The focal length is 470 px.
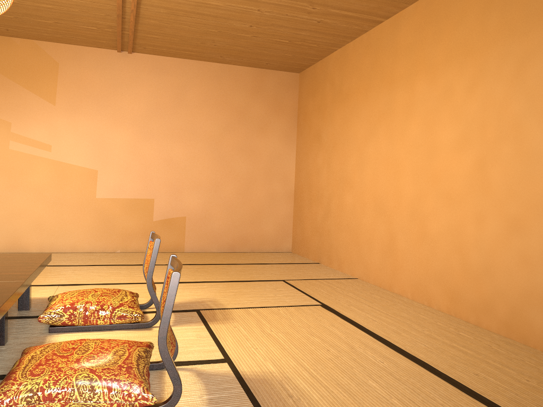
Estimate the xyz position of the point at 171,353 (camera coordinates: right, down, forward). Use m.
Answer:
(-0.39, 0.55, 1.85)

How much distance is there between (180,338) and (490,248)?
2.07m

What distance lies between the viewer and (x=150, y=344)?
2230 millimetres

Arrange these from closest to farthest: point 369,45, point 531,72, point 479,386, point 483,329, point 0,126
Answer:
1. point 479,386
2. point 531,72
3. point 483,329
4. point 369,45
5. point 0,126

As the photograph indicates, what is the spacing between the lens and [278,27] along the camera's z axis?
4735 mm

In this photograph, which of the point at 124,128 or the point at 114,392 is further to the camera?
the point at 124,128

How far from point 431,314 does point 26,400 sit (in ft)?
8.96

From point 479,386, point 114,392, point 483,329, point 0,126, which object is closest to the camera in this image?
point 114,392

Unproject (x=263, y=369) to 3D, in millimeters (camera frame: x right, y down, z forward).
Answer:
(-40, 754, 2260)

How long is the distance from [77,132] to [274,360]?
4.41 metres

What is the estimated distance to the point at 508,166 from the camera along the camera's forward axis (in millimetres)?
2984

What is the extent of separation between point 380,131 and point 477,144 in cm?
131

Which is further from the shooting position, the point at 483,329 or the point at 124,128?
the point at 124,128

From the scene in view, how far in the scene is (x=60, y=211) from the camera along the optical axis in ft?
18.7

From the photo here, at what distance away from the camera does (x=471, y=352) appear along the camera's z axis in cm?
264

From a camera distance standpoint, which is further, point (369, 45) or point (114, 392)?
point (369, 45)

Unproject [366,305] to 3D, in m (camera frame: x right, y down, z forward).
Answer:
(0.74, 0.72, 3.65)

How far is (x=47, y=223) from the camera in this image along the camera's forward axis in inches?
222

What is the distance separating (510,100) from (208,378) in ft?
8.10

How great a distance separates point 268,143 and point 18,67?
3.15 meters

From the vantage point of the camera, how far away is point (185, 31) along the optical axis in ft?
16.3

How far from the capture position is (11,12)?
4.63 meters

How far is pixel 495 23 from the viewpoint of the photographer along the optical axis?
312 cm
